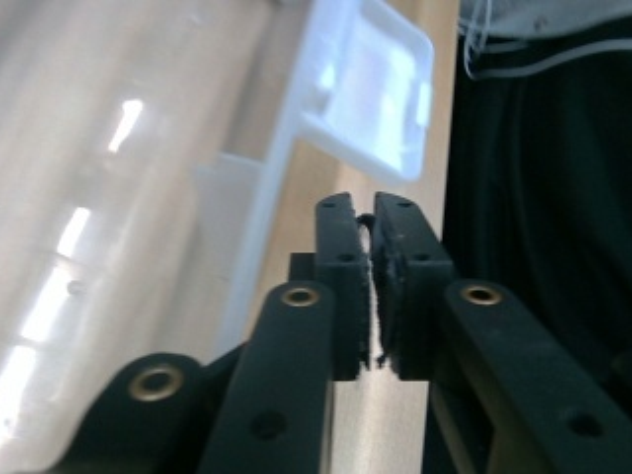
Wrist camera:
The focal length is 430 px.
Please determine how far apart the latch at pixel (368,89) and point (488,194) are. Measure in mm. Around 122 mm.
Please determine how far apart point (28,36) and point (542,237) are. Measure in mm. Around 286 mm.
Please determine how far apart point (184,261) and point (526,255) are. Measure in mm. Around 170 mm.
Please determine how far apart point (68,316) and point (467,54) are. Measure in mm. Around 313 mm.
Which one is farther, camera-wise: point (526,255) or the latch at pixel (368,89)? Point (526,255).
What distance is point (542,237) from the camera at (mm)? Around 216 mm.
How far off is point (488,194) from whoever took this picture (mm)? Around 244 mm.
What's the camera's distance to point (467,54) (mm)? Around 322 mm.
